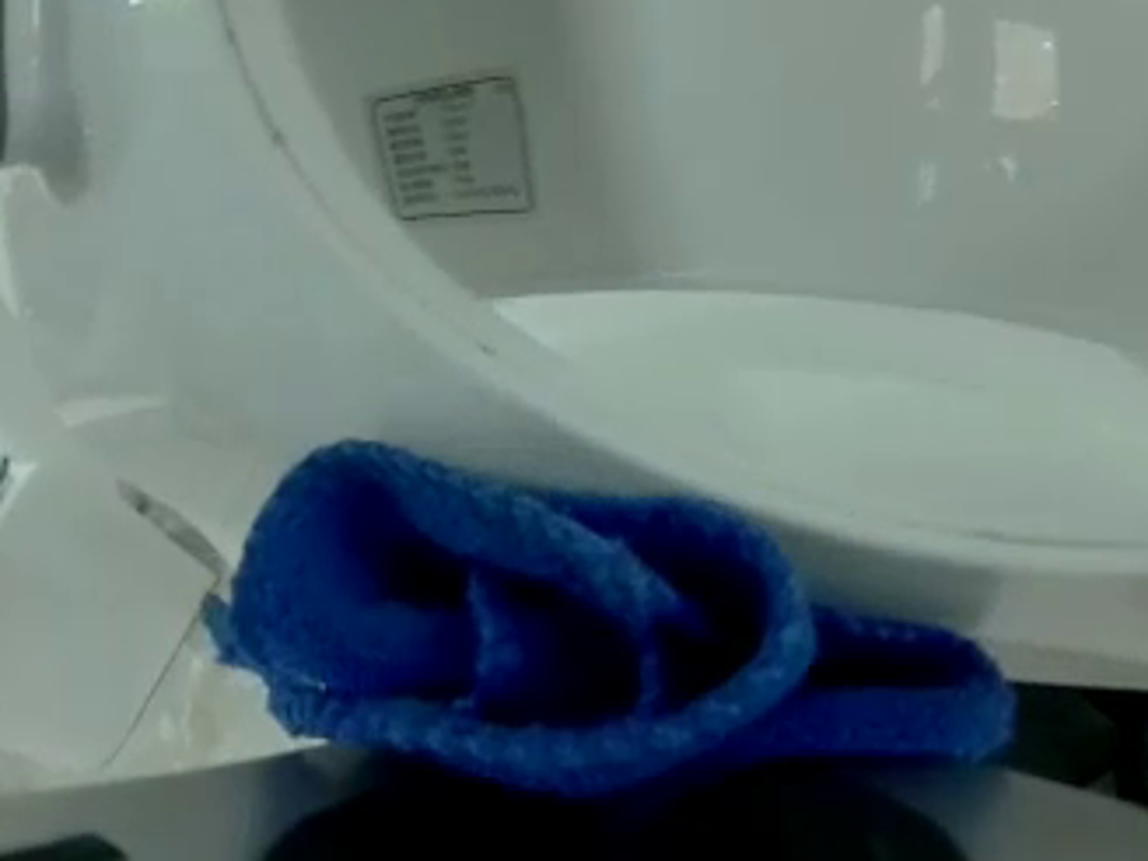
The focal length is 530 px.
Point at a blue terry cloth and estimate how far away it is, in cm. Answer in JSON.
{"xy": [554, 642], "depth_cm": 9.3}
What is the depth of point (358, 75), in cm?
12.0
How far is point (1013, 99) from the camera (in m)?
0.087
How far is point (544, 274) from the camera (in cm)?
14.6
